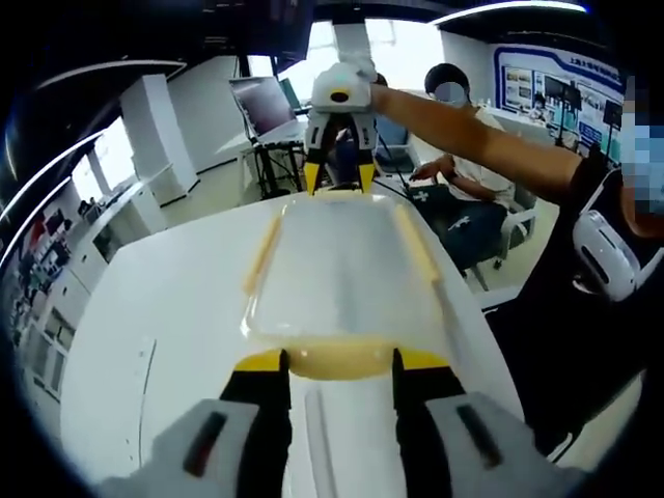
The estimated depth of the white desk @ (156, 312) from the camera is 34.2 cm.
Measured from the camera, the spot at (461, 135) is 28.9 cm away.
Measured from the camera, the spot at (220, 392) is 22.3 cm away.
Of the spot at (486, 352) and the yellow end latch @ (337, 358), the more remote from the camera is the spot at (486, 352).
The actual distance between the white desk @ (156, 312) and the yellow end latch @ (337, 358) is close to 46.9 cm.
The image puts the spot at (369, 423) at a depth of 18.4 cm.
From where the picture was taken, the spot at (466, 225) is about 73.0 cm away.
